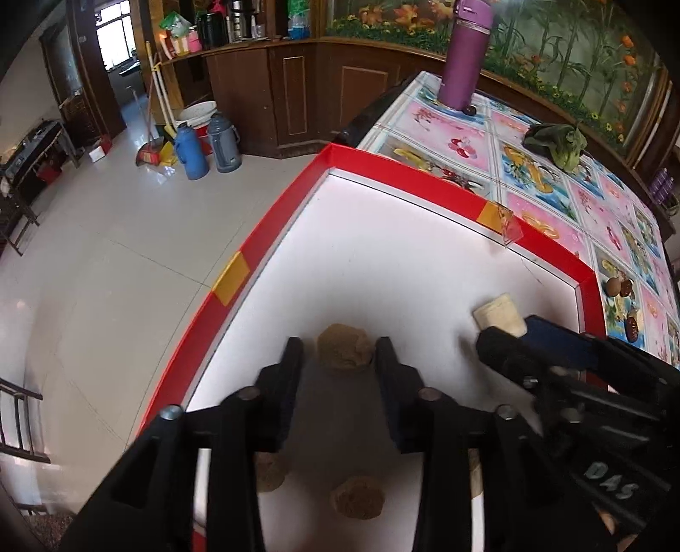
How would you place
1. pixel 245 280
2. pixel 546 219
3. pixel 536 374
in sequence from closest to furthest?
pixel 536 374 < pixel 245 280 < pixel 546 219

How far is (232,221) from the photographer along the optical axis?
3.859 ft

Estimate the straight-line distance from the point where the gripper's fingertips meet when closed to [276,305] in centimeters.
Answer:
4.1

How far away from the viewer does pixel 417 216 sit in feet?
0.607

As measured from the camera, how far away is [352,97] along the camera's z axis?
1099mm

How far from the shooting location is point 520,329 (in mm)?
120

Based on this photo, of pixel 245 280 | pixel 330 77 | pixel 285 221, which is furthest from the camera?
pixel 330 77

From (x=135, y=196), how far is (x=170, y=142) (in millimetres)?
508

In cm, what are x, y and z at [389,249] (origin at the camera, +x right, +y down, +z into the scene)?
(3.4, -2.0, 16.7)

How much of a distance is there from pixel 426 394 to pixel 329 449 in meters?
0.063

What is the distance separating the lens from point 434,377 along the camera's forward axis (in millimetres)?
128

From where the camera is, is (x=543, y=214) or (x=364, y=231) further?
(x=543, y=214)

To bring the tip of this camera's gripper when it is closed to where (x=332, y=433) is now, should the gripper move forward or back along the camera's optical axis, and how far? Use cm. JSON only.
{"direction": "back", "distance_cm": 2.0}

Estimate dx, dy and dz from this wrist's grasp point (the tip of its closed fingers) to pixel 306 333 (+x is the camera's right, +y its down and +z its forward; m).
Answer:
(-0.016, -0.007, 0.005)

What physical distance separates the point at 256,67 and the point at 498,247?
1363 mm

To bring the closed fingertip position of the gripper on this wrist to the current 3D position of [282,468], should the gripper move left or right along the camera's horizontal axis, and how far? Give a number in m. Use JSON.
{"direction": "left", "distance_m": 0.025}

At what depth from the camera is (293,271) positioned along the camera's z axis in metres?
0.153

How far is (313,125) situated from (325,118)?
0.091 m

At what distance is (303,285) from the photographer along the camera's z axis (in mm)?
149

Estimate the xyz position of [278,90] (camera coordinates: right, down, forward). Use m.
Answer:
(-0.301, -0.971, 1.054)

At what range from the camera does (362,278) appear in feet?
0.508

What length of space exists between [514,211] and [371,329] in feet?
0.676

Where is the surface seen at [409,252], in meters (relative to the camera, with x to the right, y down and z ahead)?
(0.048, -0.018, 0.168)

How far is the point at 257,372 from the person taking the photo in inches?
4.85

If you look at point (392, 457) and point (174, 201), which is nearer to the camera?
point (392, 457)

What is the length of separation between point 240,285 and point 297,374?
2.44 inches
